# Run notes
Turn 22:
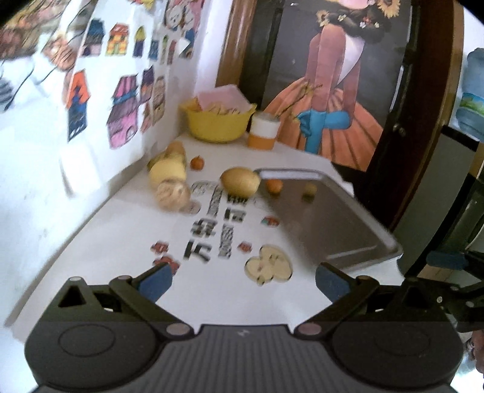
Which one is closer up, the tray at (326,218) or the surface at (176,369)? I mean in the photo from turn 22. surface at (176,369)
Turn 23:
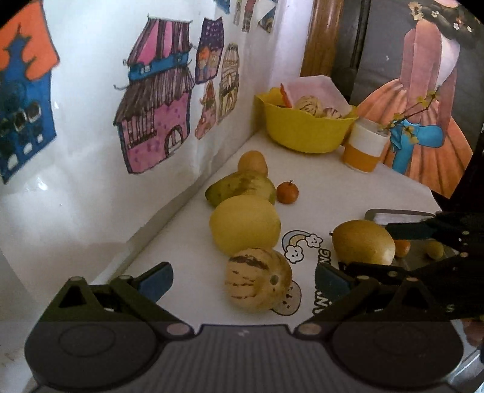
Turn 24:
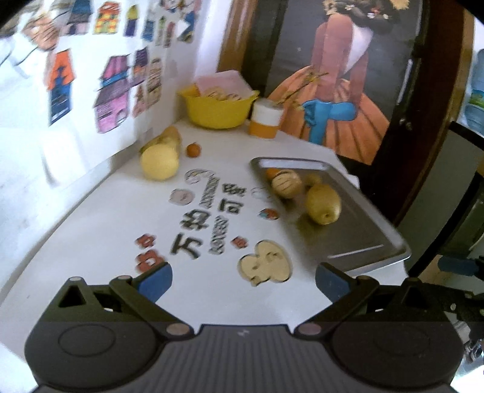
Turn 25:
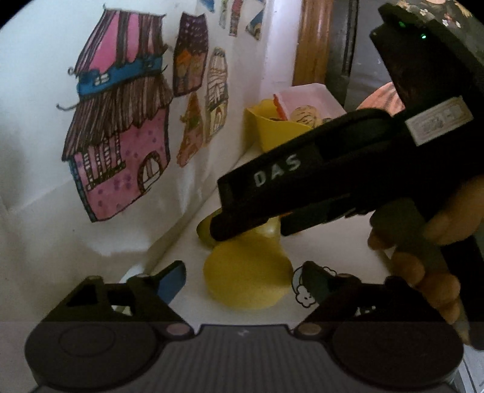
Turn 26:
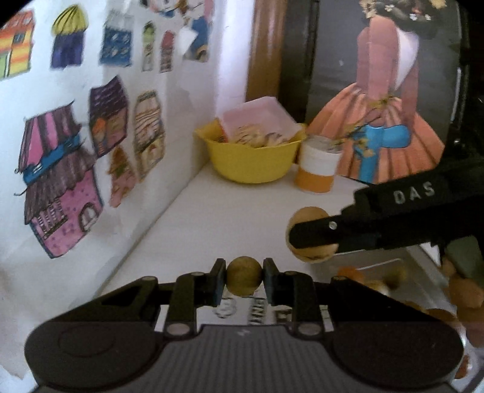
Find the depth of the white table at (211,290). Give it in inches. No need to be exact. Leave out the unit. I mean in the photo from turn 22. 9
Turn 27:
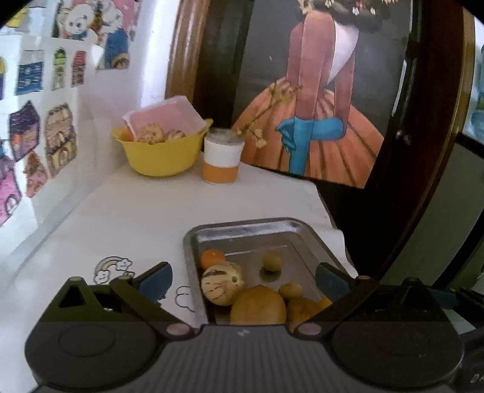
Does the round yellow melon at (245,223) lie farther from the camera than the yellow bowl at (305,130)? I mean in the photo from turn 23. No
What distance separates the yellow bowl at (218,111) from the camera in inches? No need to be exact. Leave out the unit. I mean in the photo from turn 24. 20
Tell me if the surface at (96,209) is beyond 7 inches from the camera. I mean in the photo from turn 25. No
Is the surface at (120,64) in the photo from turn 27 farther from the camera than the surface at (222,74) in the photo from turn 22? No
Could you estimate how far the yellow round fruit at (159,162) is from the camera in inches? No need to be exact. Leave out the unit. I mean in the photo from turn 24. 12
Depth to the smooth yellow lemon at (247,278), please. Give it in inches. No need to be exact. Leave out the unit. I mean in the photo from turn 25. 5
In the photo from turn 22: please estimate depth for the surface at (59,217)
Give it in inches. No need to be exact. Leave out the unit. 8
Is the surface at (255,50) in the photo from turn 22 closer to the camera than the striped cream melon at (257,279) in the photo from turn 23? No
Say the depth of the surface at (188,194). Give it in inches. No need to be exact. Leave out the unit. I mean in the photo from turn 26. 15
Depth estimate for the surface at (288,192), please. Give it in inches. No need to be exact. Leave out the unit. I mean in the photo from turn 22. 18
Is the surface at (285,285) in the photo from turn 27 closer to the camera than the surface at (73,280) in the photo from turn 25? No
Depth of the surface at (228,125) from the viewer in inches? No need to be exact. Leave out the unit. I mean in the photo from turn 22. 22
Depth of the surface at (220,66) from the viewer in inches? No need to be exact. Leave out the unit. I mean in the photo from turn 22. 24
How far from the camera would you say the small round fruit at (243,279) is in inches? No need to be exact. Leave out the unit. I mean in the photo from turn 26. 5
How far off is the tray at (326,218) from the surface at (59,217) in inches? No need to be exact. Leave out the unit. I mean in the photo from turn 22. 16
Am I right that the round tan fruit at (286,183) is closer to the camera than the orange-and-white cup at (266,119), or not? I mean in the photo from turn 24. Yes
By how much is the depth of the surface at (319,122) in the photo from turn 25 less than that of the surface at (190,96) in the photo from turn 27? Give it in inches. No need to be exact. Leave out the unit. 7
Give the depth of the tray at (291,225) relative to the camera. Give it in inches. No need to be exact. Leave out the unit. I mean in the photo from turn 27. 15
